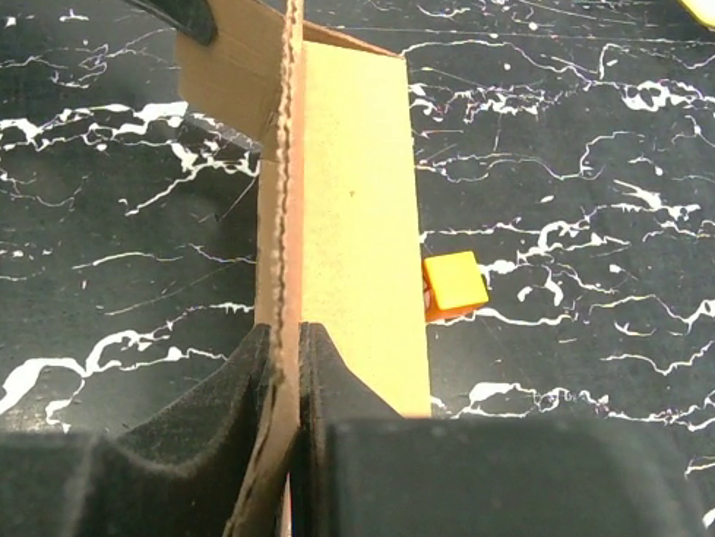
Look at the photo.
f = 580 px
(1) Compute the depth of the spot at (x=236, y=21) in camera coordinates. Answer in a sentence.
Solution: Relative to the camera, the spot at (x=236, y=21) sits at a depth of 262 millimetres.
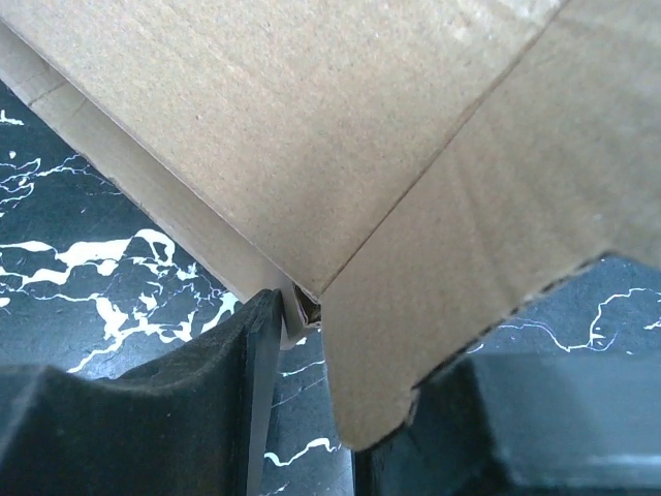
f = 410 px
(2) Compute the depth of the spot at (x=143, y=371) in camera coordinates. Answer in a sentence.
Solution: Relative to the camera, the spot at (x=143, y=371) sits at a depth of 71 millimetres.
